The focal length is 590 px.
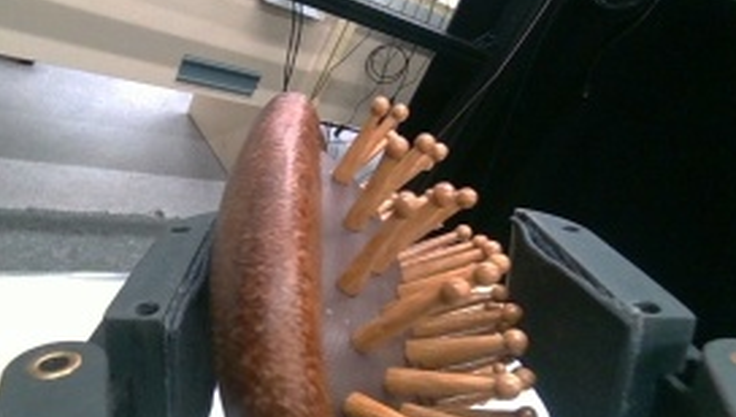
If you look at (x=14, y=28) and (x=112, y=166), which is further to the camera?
(x=112, y=166)

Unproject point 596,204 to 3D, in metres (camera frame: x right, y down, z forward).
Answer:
(0.521, -0.008, 1.406)

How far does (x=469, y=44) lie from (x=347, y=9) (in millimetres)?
344

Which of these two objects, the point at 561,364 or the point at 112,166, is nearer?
the point at 561,364

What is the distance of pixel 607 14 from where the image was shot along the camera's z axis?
136.1 cm

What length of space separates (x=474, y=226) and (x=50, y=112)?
48.31 inches

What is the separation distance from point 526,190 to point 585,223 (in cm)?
17.3

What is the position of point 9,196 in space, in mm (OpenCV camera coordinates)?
(-802, -28, 1232)

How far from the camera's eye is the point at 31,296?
0.310m

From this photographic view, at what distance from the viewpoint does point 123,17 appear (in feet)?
3.887

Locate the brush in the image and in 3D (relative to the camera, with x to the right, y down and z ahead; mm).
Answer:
(269, 304), at (-10, 10, 61)

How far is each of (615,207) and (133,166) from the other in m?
1.225

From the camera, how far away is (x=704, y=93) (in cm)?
124.8

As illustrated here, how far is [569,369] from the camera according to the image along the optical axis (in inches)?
3.38

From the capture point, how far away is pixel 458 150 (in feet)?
4.709

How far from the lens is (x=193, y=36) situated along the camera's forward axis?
4.235 feet

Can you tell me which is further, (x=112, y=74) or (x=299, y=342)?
(x=112, y=74)

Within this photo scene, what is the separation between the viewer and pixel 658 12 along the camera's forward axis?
132.2cm
